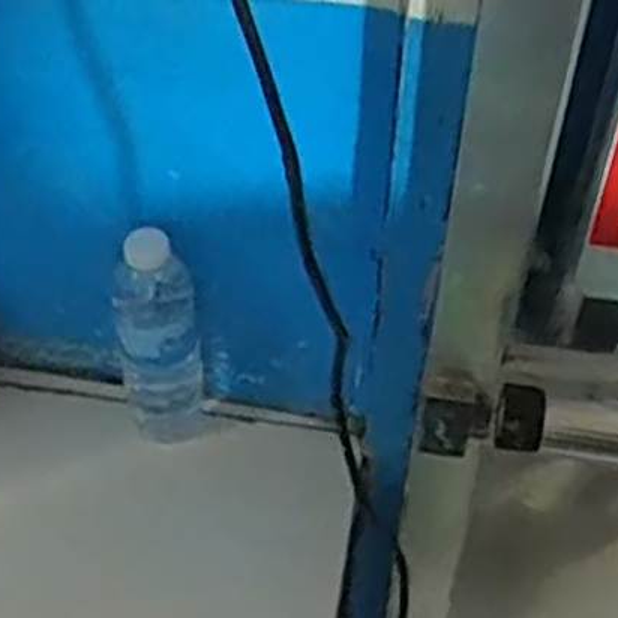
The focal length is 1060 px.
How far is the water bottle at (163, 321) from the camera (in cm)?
81.5
